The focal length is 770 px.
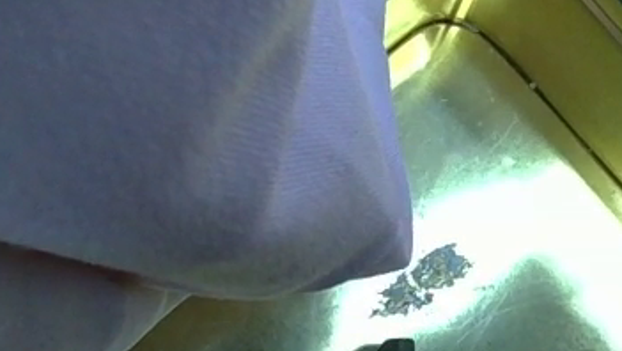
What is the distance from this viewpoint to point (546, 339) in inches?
6.34

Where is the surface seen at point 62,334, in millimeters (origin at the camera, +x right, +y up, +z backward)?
(-25, -16, -82)

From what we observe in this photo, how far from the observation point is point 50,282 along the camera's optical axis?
0.253ft

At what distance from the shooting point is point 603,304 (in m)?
0.163

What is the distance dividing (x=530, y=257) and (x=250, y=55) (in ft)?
0.402

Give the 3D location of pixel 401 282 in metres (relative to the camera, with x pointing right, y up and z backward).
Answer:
(0.020, -0.023, -0.164)

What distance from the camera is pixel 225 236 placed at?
0.215 feet

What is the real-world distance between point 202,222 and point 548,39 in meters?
0.110

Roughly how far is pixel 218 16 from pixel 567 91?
122 millimetres

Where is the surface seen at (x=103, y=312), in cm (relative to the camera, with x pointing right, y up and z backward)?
(-2.2, -1.5, -8.5)

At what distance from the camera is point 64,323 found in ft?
0.268

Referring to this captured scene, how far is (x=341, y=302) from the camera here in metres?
0.162

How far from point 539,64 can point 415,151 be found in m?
0.033

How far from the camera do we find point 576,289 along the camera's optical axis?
0.163m

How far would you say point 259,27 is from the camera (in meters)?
0.057

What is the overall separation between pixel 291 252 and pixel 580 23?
88 mm

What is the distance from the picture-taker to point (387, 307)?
162mm
